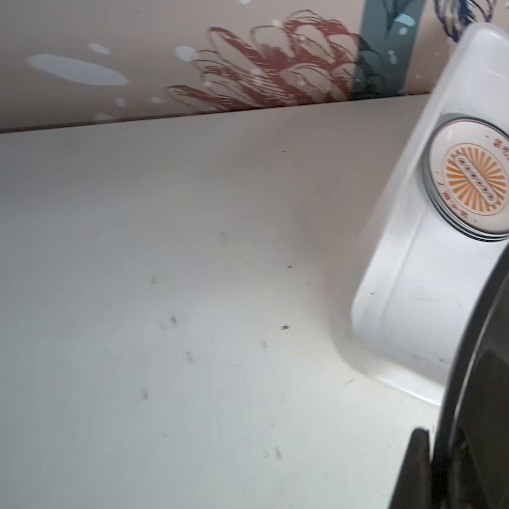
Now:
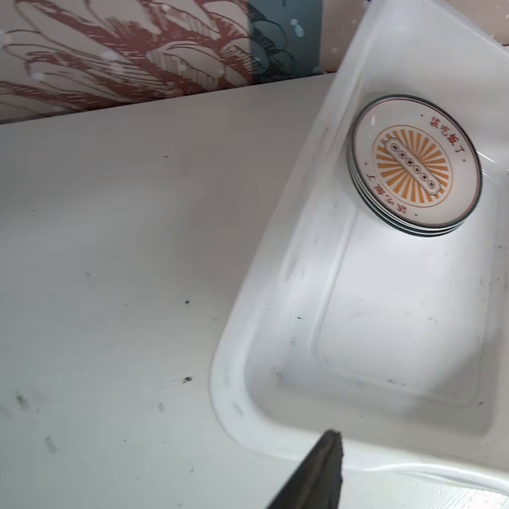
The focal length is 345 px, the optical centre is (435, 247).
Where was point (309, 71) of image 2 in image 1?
[394, 92]
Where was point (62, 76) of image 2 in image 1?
[222, 84]
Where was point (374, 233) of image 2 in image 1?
[439, 232]
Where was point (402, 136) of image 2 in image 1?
[468, 152]
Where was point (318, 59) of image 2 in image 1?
[404, 83]
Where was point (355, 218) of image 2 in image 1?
[423, 217]
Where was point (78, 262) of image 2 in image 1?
[218, 225]
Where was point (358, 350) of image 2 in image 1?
[416, 329]
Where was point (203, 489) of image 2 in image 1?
[290, 416]
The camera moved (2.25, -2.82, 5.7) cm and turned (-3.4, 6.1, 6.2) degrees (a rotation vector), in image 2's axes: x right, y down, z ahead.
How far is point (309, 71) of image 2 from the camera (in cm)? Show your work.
Same point in image 1: (394, 92)
Lens distortion: small, but non-square pixels can throw off triangulation
Depth ≈ 46.2 cm
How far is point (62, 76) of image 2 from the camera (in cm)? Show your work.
Same point in image 1: (222, 84)
Lens distortion: small, but non-square pixels can throw off triangulation
Depth ≈ 30.7 cm
